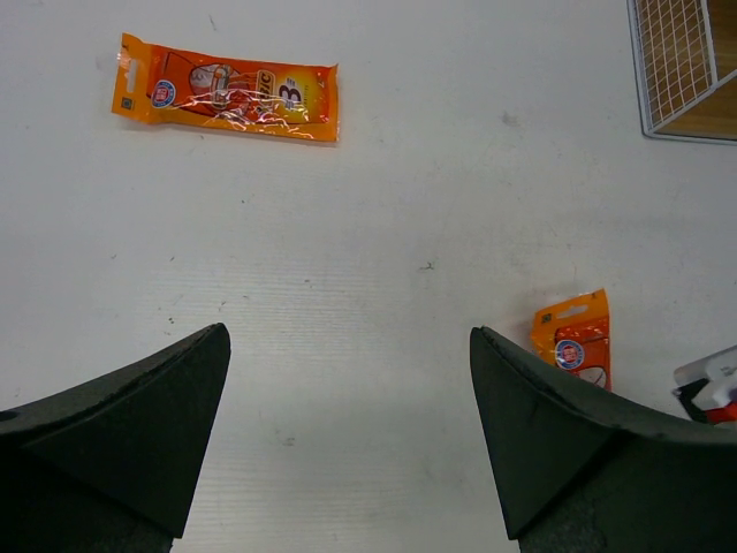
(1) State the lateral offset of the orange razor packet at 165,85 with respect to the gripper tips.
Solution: 0.168 meters to the left
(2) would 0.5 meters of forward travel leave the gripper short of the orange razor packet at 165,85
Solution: no
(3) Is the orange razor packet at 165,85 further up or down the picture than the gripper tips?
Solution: up
